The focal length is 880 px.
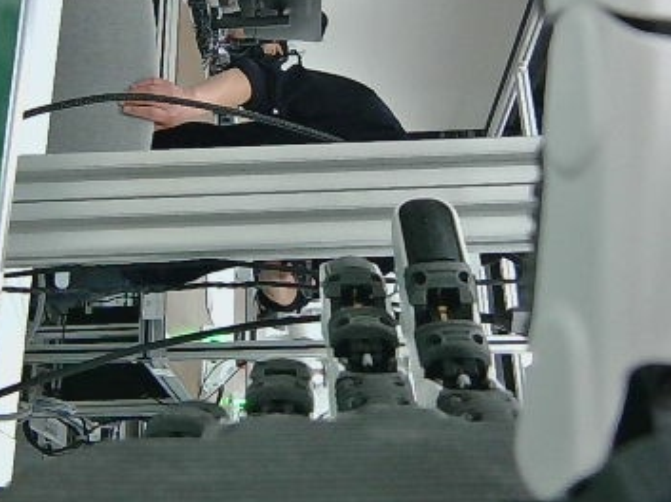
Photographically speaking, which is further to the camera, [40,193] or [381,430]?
[40,193]

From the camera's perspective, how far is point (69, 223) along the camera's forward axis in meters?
0.479

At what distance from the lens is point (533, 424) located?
75 millimetres

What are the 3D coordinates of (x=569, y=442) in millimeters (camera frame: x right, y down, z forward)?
(18, 15, 71)

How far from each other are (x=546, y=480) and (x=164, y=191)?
1.407 ft

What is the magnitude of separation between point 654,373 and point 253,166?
433 mm

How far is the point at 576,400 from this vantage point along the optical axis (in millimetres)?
70

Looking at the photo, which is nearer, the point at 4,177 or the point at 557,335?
the point at 557,335

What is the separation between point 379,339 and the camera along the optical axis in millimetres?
219

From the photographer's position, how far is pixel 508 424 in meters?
0.096

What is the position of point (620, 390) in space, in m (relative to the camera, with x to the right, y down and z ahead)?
(0.021, 0.010, 0.067)

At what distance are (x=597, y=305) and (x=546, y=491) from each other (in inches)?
0.65

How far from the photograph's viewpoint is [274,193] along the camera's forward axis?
1.593 feet

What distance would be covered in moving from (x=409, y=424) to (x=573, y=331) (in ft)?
0.103

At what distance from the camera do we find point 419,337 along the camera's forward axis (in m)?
0.207

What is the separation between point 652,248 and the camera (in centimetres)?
6.7

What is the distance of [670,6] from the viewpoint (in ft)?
0.229

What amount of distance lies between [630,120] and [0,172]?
0.297m

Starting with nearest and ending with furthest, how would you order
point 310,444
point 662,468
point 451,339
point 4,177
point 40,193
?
point 662,468
point 310,444
point 451,339
point 4,177
point 40,193

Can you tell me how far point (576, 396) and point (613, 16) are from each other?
1.19 inches

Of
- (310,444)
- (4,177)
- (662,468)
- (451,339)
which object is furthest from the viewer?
(4,177)

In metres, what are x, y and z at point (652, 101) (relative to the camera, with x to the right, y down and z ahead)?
(0.024, -0.011, 0.068)

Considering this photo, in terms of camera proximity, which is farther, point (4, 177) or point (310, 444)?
point (4, 177)
